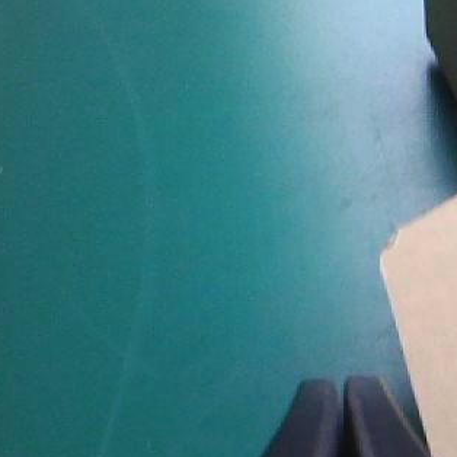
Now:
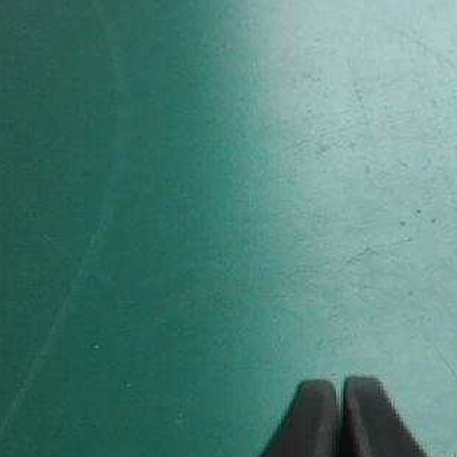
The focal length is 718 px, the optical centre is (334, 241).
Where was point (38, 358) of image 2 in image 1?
out of view
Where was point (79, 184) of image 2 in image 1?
[115, 263]
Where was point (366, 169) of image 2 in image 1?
[388, 225]
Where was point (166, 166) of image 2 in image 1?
[195, 236]
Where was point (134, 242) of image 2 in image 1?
[172, 327]
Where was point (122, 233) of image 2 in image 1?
[161, 318]
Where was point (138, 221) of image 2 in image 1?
[174, 303]
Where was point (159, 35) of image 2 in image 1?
[175, 76]
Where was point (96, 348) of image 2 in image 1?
[148, 448]
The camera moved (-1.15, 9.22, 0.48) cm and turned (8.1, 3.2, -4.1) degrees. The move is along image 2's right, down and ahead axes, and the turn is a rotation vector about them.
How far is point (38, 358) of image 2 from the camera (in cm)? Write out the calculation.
In image 1: out of view, so can't triangulate
Depth by eye ~ 31.7 cm
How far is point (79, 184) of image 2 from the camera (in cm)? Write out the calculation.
In image 1: (115, 263)
Lens distortion: small
Without the rotation = (115, 263) rotated by (-8.1, -3.2, 4.1) degrees = (62, 349)
Disparity in y = 349 - 184 = 165 px
Pixels from centre = 349 - 241 = 108 px
Depth = (focal length * move down - pixels from centre * move ahead) / disparity = (718 * 9.22 - 108 * 0.48) / 165 = (6619.96 - 51.84) / 165 = 6568.12 / 165 = 39.8 cm
